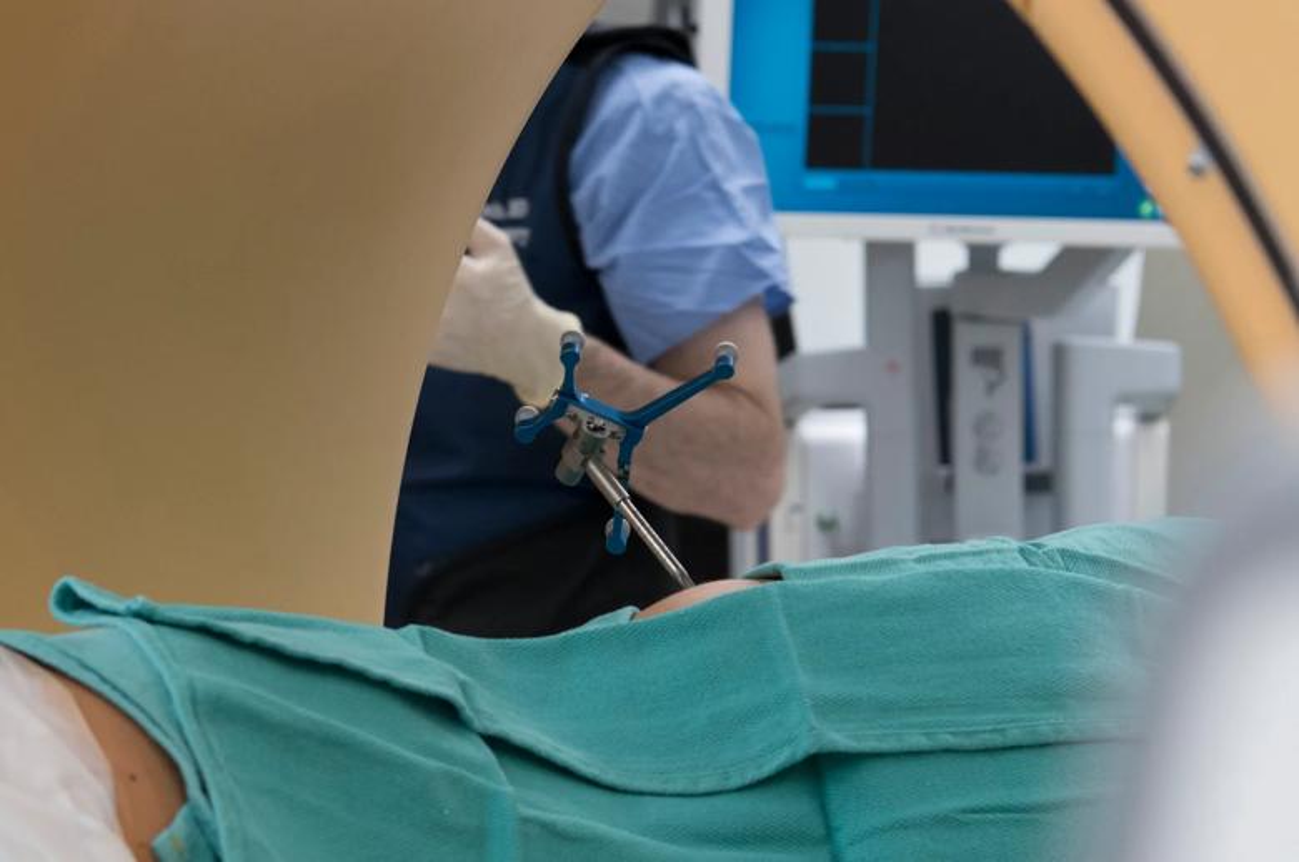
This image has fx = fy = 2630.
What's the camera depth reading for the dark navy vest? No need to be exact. 204 cm
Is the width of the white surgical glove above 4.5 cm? yes
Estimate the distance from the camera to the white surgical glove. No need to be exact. 193 cm
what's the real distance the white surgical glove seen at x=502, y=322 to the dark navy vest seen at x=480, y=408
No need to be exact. 12 cm
